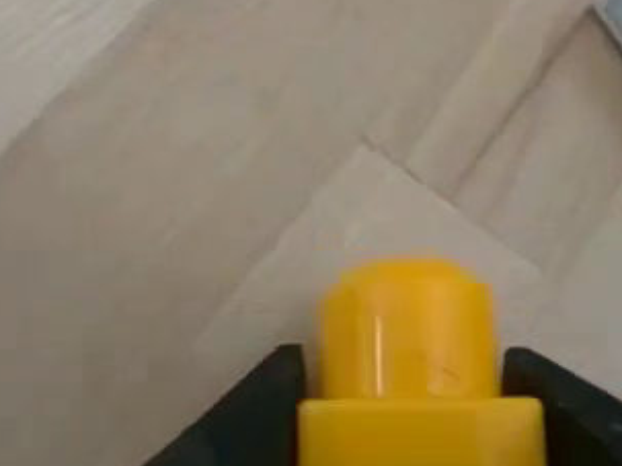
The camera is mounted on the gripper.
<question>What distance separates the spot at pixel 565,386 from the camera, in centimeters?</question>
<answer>It's 8.6 cm away.</answer>
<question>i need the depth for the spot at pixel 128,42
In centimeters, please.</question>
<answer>Around 11.2 cm.</answer>
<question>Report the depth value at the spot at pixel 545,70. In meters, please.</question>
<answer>It's about 0.119 m away.</answer>
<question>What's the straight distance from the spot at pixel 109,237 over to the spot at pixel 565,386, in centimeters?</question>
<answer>I get 7.1 cm.</answer>
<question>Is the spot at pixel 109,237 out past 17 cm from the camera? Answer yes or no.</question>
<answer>no</answer>
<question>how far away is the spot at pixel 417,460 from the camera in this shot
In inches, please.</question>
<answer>Roughly 3.1 in from the viewpoint.</answer>
